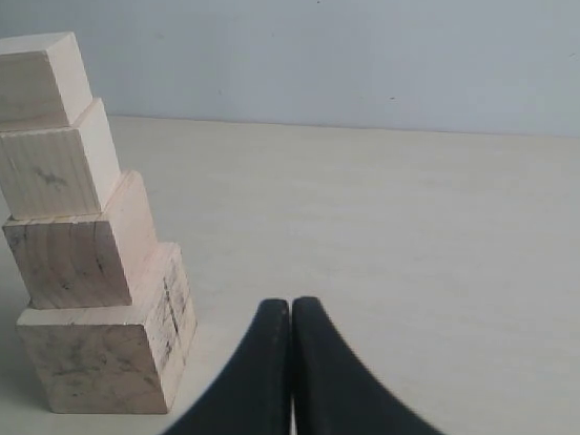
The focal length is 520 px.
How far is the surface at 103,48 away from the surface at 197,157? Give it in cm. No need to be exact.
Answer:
Straight line: 25 centimeters.
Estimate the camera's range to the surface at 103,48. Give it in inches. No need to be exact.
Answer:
It's about 30 inches away.
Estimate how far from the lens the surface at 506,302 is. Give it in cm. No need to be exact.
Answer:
The camera is 40 centimeters from the surface at 506,302.
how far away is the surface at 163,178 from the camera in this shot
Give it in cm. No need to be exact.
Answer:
Estimated at 62 centimeters.
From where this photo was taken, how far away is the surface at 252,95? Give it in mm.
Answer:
It's roughly 721 millimeters from the lens.
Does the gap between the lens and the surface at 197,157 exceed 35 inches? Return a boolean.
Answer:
False
